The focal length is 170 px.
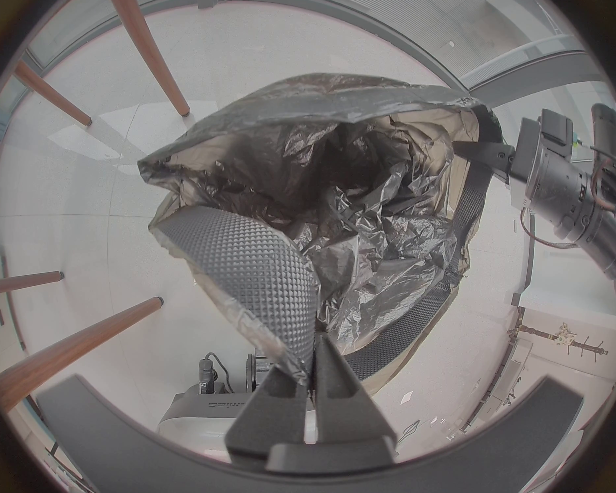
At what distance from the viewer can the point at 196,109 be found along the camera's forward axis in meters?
0.258

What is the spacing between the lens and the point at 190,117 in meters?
0.257

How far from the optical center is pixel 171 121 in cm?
24.7

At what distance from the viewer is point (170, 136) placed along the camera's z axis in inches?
9.93
